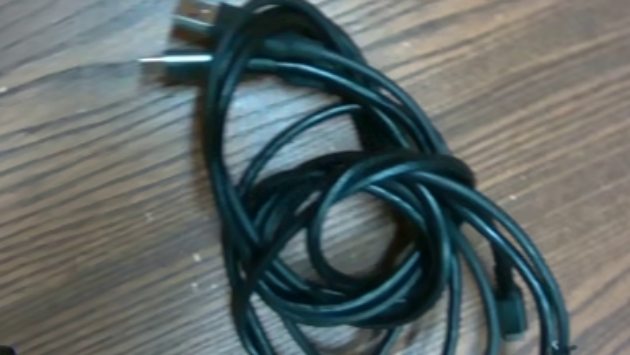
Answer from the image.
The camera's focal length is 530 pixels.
[INFO] distant one of the spot at <528, 98>, the spot at <67, 166>: The spot at <528, 98>.
[INFO] true distance the spot at <78, 165> to the spot at <105, 44>: 43 millimeters.
[INFO] estimated depth of the spot at <105, 44>: 181 millimeters.
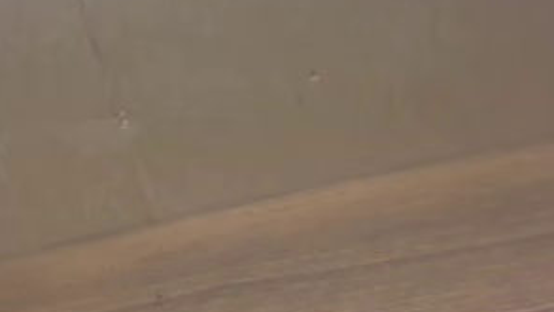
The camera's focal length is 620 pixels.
[INFO] distant one of the spot at <203, 156>, the spot at <399, 218>: The spot at <203, 156>.
[INFO] true distance the spot at <447, 76> to the spot at <99, 69>: 331 millimeters.
[INFO] estimated depth of the spot at <447, 76>: 603 millimeters.
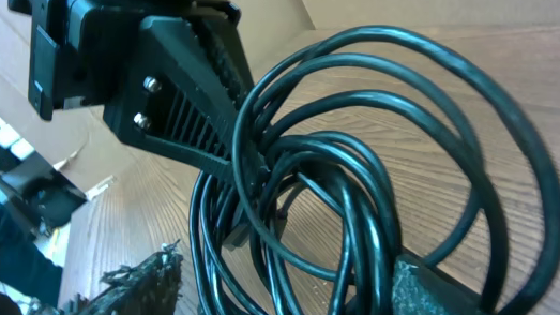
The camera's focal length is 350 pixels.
[INFO] distant one of the spot at <485, 25>, the spot at <162, 64>: The spot at <485, 25>.
[INFO] true distance the spot at <319, 230> to the spot at <162, 64>: 303 millimeters.
[INFO] estimated depth of the spot at <457, 20>: 575 millimeters.
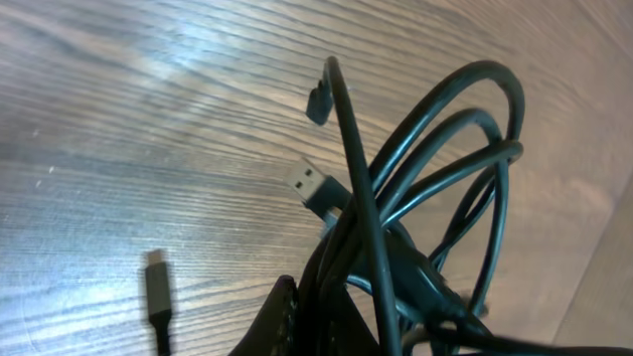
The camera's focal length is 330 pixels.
[INFO] distant one of the spot at <121, 184>, the spot at <184, 284>: The spot at <184, 284>.
[INFO] true distance the spot at <221, 255> to the spot at <121, 184>: 95 millimeters.
[INFO] estimated depth of the spot at <221, 255>: 269 millimeters.
